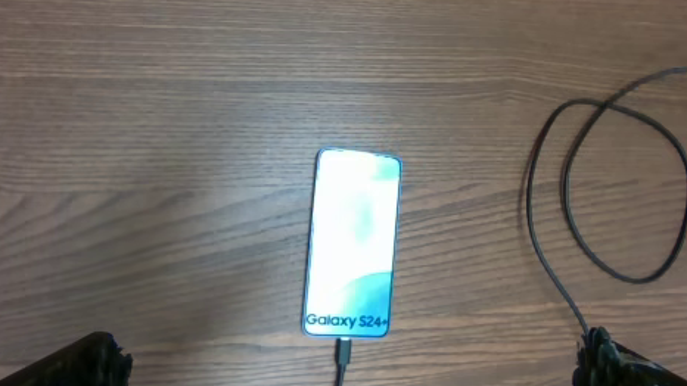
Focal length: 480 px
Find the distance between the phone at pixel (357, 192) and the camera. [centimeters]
Approximately 41.6 centimeters
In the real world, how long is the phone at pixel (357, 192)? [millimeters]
Approximately 157 millimeters
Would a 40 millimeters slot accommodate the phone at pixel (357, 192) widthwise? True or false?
False
